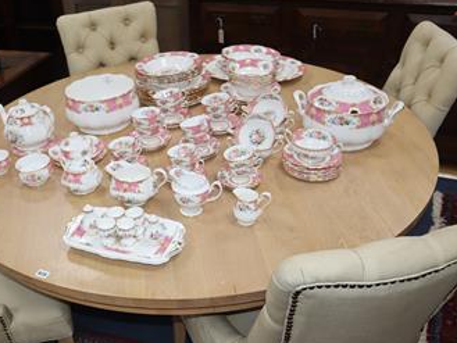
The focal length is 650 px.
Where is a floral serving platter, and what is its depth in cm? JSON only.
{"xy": [140, 245], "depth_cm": 155.4}
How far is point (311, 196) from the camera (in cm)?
167.1
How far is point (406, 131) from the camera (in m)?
1.90
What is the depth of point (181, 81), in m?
2.12
